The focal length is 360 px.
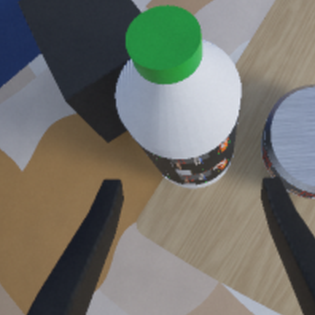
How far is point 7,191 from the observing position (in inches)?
12.26

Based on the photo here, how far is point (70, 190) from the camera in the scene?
30.2 centimetres

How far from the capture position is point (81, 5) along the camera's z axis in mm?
234

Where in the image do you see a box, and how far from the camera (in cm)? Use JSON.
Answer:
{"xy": [85, 38], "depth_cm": 22.6}

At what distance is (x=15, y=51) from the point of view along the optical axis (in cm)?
66.3

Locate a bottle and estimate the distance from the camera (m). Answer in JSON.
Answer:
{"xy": [183, 104], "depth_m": 0.155}

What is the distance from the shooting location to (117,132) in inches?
11.72
